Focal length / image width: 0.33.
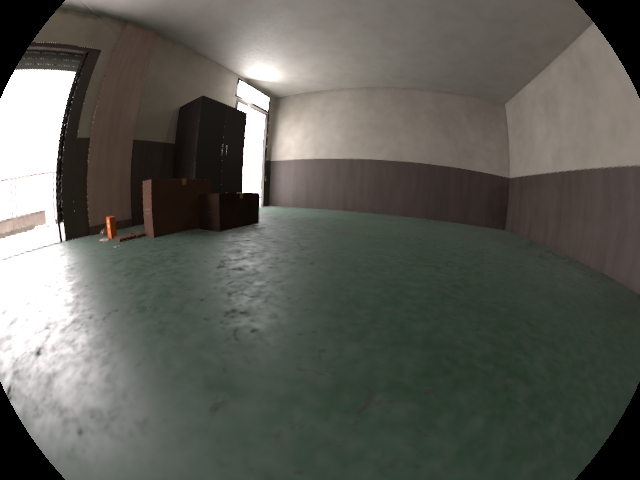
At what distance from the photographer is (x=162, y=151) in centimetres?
223.2

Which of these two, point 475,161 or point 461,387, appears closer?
point 461,387

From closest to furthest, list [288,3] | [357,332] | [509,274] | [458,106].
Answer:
[357,332], [509,274], [288,3], [458,106]

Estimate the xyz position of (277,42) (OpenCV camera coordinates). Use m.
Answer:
(-0.675, -3.139, 2.257)

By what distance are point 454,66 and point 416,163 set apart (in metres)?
2.172

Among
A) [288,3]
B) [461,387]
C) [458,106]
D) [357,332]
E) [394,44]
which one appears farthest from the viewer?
[458,106]

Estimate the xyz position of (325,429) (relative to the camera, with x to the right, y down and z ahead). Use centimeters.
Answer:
(0.9, 32.3, 25.7)

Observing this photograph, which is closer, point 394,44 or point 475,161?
point 394,44

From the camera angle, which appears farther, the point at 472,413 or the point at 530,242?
the point at 530,242

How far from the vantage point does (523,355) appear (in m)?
0.332

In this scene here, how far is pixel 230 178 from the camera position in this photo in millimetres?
2969

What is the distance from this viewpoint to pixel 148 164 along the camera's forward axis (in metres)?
2.069

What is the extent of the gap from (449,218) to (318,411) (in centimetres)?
447.1

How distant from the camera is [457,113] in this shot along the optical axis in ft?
10.602

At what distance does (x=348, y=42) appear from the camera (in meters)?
2.250

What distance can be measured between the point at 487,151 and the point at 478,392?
15.846 feet

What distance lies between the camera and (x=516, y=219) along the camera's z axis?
286.5 centimetres

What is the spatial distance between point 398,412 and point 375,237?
1.660 meters

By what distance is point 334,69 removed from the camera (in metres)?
3.144

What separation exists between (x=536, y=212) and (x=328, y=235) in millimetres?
3611

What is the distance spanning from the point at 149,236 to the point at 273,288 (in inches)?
61.96

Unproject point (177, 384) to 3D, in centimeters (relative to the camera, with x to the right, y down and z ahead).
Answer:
(-29.7, 30.1, 29.5)

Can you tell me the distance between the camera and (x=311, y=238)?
5.621 feet
